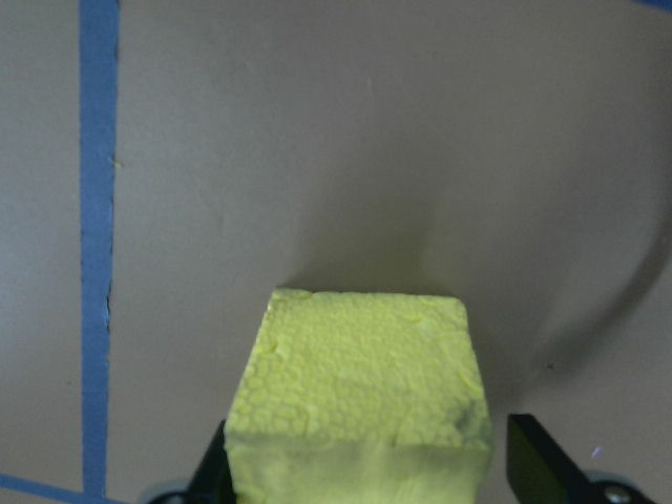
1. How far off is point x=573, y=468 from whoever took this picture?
11.6 centimetres
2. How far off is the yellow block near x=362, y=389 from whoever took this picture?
11.5 centimetres
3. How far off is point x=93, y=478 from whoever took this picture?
20.9 centimetres
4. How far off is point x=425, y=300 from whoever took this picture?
15.0 centimetres
